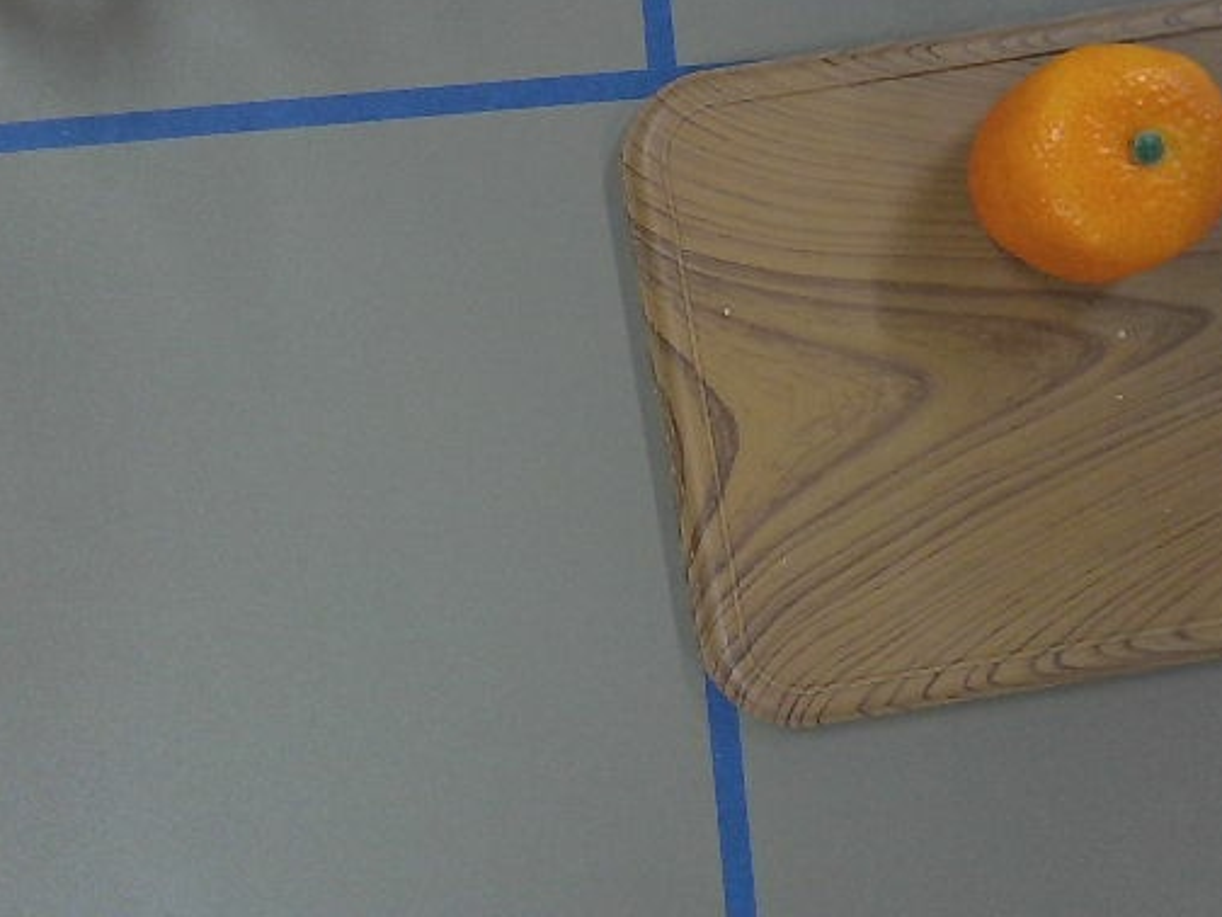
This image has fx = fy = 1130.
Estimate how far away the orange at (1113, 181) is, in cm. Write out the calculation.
Physical size ~ 6.8 cm
Edges: (1052, 59), (1155, 266)
Size in the image = sqrt((1155 - 1052)**2 + (266 - 59)**2) = 231 px
Depth = focal length * physical size / size in the image = 1130 * 6.8 / 231 = 33.3 cm
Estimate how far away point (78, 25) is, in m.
0.386
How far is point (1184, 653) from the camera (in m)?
0.366
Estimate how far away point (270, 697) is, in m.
0.372
